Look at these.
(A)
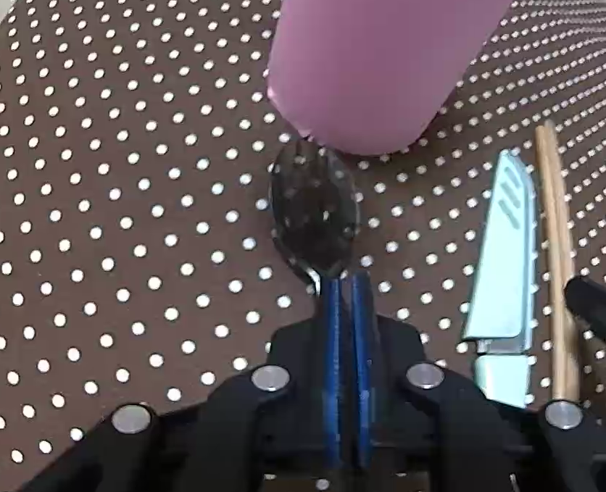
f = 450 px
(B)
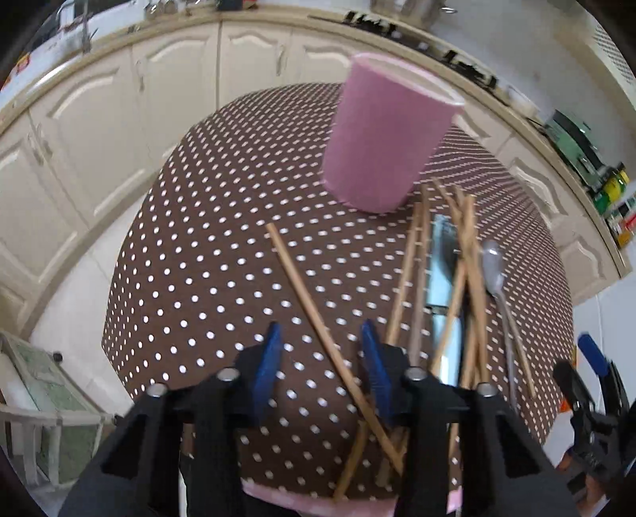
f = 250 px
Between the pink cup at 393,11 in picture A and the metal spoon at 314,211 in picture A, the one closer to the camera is the pink cup.
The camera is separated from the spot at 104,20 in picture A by 16.5 centimetres.
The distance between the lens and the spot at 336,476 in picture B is 9.1 centimetres.
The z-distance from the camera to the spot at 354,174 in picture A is 16.2 centimetres.
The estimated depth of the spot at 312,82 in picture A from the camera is 14.5 centimetres.
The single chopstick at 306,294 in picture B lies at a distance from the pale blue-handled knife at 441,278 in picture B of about 9.8 centimetres.
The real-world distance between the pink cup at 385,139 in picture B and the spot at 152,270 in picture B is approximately 16.1 centimetres.
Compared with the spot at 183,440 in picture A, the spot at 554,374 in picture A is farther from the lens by 7.5 centimetres.
